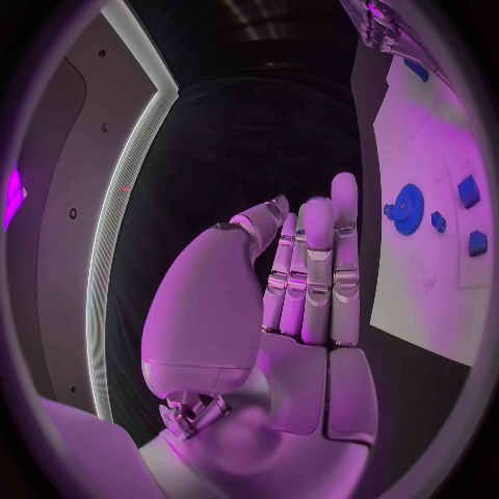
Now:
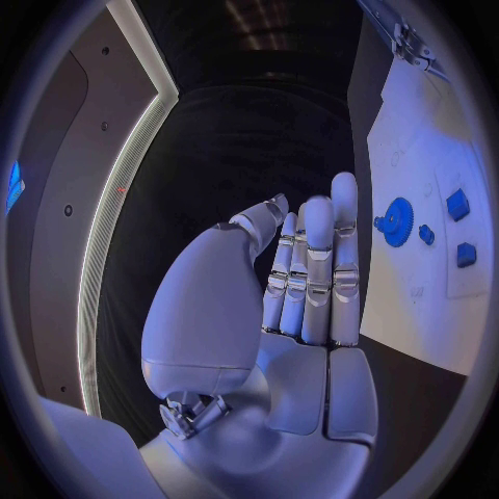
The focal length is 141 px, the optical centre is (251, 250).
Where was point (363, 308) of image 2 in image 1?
[373, 299]
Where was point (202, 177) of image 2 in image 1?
[205, 171]
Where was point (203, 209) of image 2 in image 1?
[207, 203]
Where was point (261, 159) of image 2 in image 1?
[265, 150]
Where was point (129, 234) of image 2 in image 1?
[134, 233]
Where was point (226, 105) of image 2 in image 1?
[227, 98]
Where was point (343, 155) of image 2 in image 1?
[349, 143]
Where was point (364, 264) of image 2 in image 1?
[373, 254]
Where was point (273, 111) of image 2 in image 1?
[276, 101]
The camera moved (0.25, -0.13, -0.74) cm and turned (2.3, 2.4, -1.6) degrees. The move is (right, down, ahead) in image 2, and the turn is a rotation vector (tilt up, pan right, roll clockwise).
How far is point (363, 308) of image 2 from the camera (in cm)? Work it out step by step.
In image 1: (373, 299)
Lens distortion: too large to triangulate
Depth by eye ≈ 21.6 cm
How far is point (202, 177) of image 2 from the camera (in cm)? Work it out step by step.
In image 1: (205, 171)
Lens distortion: too large to triangulate
Depth by eye ≈ 79.4 cm
